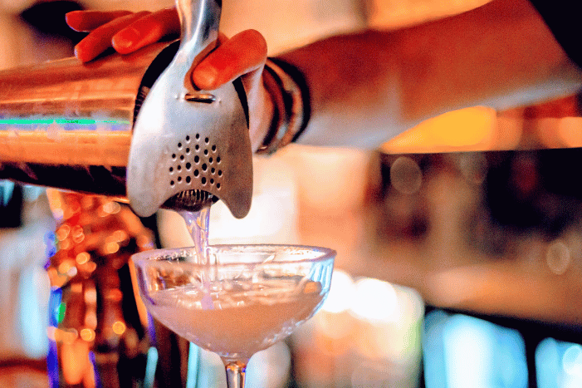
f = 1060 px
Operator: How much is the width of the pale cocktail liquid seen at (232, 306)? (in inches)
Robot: 3.1
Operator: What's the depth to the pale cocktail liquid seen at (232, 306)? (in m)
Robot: 0.518
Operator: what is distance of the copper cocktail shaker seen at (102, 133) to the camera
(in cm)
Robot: 52.9
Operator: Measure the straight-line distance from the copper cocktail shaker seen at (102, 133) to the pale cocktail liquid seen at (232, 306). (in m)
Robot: 0.108
